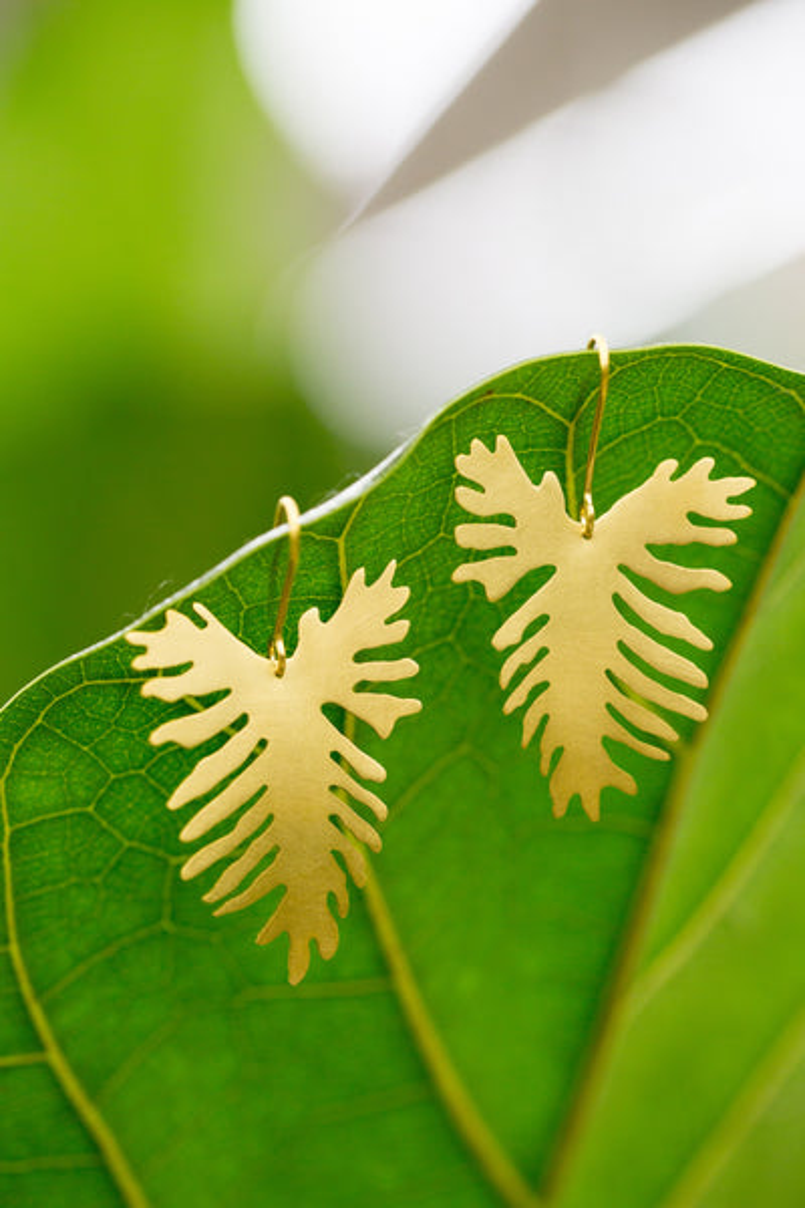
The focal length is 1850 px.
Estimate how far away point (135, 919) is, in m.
0.19
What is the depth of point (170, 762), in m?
0.18
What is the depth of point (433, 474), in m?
0.18
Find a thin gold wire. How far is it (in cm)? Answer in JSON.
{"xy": [594, 435], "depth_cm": 18.4}
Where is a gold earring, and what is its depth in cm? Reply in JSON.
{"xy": [284, 749], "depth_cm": 17.6}
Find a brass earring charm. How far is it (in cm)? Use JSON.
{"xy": [590, 602], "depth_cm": 18.6}
